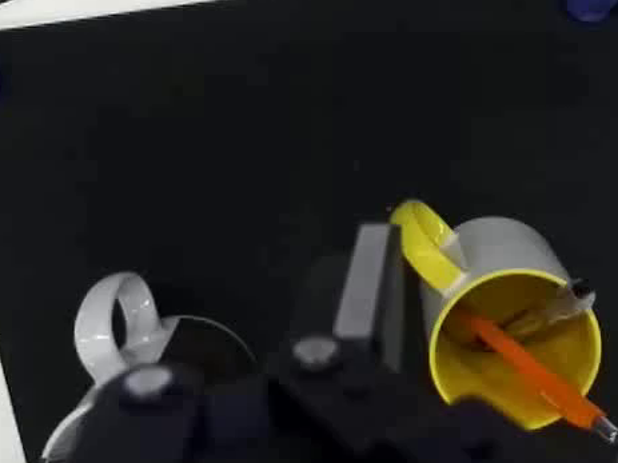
Prompt: Find an orange pen. Give the pixel, then the depth in inches.
Response: column 535, row 370, 17.9 in

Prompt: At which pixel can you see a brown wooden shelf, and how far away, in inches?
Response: brown wooden shelf not visible

